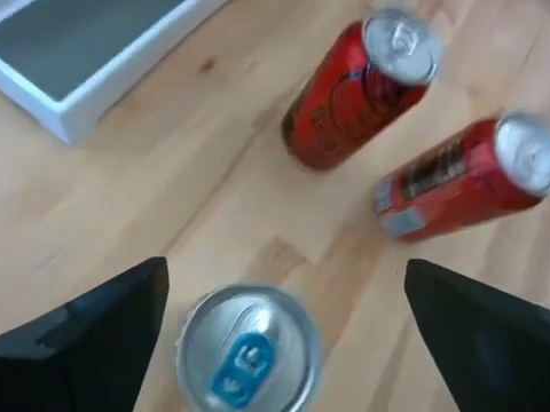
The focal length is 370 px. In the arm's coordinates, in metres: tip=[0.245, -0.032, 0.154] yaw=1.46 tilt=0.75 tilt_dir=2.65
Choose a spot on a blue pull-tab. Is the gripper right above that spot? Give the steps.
Blue pull-tab: at (246, 365)
Spot straight below the gripper: (254, 287)
Gap right in the picture ~ -0.004 m
Gap up in the picture ~ -0.027 m
Picture right, in the arm's axes = (cos(yaw), sin(yaw)) = (cos(1.46), sin(1.46)) = (0.111, 0.994)
Picture up, in the arm's axes = (-sin(yaw), cos(yaw)) = (-0.994, 0.111)
Move = gap right * picture right + gap up * picture up = -0.004 * (0.111, 0.994) + (-0.027) * (-0.994, 0.111) = (0.026, -0.007) m
Target = tip + move = (0.245, -0.032) + (0.026, -0.007) = (0.271, -0.039) m
Length of the move = sqrt(0.026**2 + (-0.007)**2) = 0.027 m
Lined up (within 0.02 m)? 0.027 >= 0.02, so no
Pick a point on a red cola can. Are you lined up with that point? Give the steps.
Red cola can: at (488, 173)
Spot straight below the gripper: (254, 287)
Gap right in the picture ~ 0.151 m
Gap up in the picture ~ 0.075 m
Picture right, in the arm's axes = (cos(yaw), sin(yaw)) = (cos(1.46), sin(1.46)) = (0.111, 0.994)
Picture up, in the arm's axes = (-sin(yaw), cos(yaw)) = (-0.994, 0.111)
Move = gap right * picture right + gap up * picture up = 0.151 * (0.111, 0.994) + 0.075 * (-0.994, 0.111) = (-0.058, 0.158) m
Target = tip + move = (0.245, -0.032) + (-0.058, 0.158) = (0.187, 0.126) m
Length of the move = sqrt((-0.058)**2 + 0.158**2) = 0.168 m
Lined up (within 0.02 m)? 0.168 >= 0.02, so no
